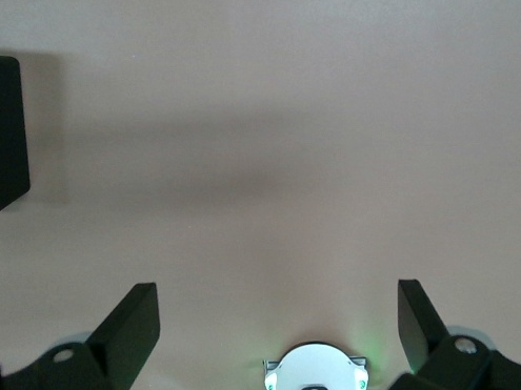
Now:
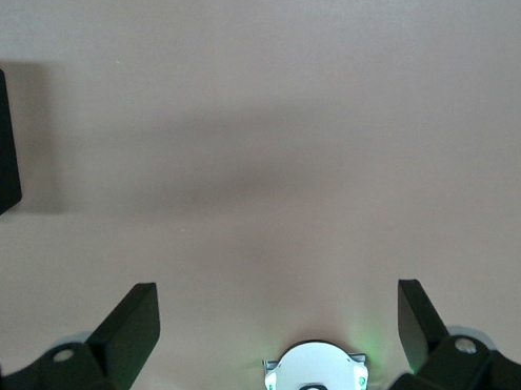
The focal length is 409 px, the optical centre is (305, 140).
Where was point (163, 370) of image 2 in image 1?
[163, 367]
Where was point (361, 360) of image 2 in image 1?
[362, 363]
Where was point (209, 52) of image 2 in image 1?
[225, 50]
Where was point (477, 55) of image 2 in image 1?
[490, 64]
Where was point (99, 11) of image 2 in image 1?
[117, 4]
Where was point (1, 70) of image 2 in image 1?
[16, 60]
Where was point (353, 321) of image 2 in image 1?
[355, 324]
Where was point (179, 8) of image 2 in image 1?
[197, 6]
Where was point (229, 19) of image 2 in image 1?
[247, 18]
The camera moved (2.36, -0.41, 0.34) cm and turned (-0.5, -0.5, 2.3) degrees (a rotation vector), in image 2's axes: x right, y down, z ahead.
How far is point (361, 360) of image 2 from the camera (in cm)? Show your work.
Match in image 1: (362, 363)
Lens distortion: small
With the camera's turn undone = (362, 363) rotated by (0.5, 0.5, -2.3) degrees = (374, 356)
Shift in x = 374 − 361 = 13 px
Pixels from centre = 374 − 305 = 69 px
Depth = (focal length × move right − pixels from centre × move ahead) ÷ shift = (409 × 2.36 − 69 × 0.34) ÷ 13 = (965.24 − 23.46) ÷ 13 = 941.78 ÷ 13 = 72.4 cm
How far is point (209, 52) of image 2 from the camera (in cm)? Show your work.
Match in image 1: (225, 50)
Lens distortion: small
With the camera's turn undone = (225, 50) rotated by (0.5, 0.5, -2.3) degrees = (225, 50)
Shift in x = 225 − 209 = 16 px
Pixels from centre = 225 − 305 = -80 px
Depth = (focal length × move right − pixels from centre × move ahead) ÷ shift = (409 × 2.36 − (-80) × 0.34) ÷ 16 = (965.24 − (-27.2)) ÷ 16 = 992.44 ÷ 16 = 62.0 cm
